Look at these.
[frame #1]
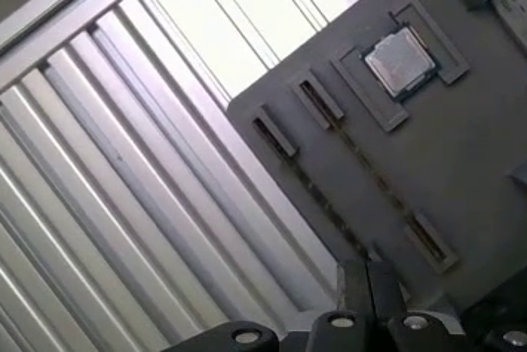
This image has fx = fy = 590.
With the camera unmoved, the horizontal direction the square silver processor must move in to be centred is left.
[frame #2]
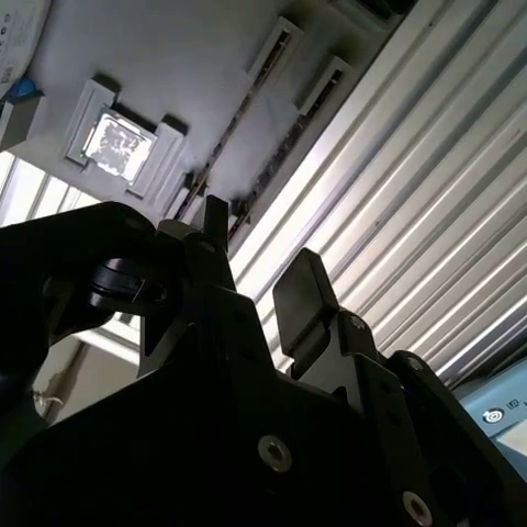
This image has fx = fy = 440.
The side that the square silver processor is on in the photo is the left.
